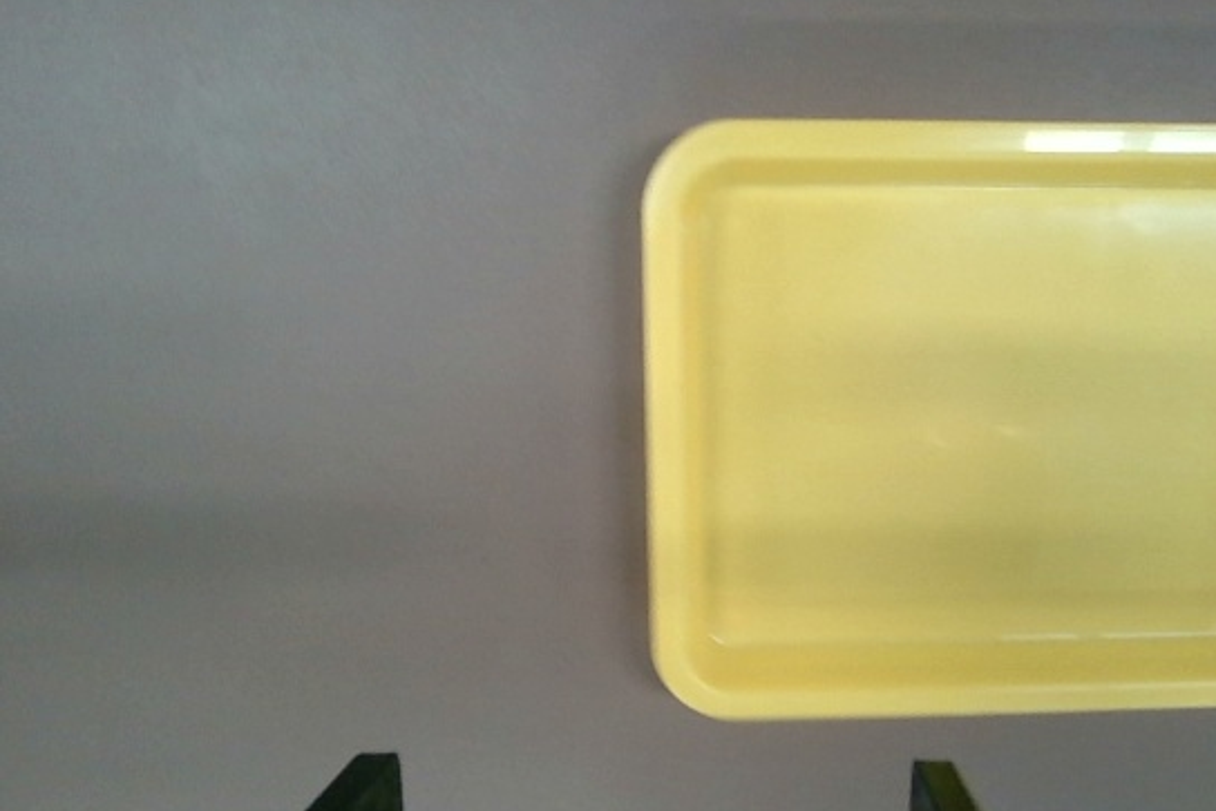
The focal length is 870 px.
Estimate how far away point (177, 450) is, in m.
0.389
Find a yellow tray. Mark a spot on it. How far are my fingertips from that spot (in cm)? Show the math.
Where the fingertips would meet: pixel (664, 776), depth ≈ 16.4 cm
Yellow tray: pixel (1024, 412), depth ≈ 40.0 cm
Ahead = object depth - fingertip depth = 40.0 - 16.4 = 23.6 cm
Right of the fingertips ≈ 15.2 cm
Down from the fingertips ≈ -8.3 cm
Distance = sqrt(ahead^2 + right^2 + down^2) = sqrt(23.6^2 + 15.2^2 + (-8.3)^2) = 29.3 cm
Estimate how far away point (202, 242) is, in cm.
36.5
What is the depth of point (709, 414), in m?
0.393
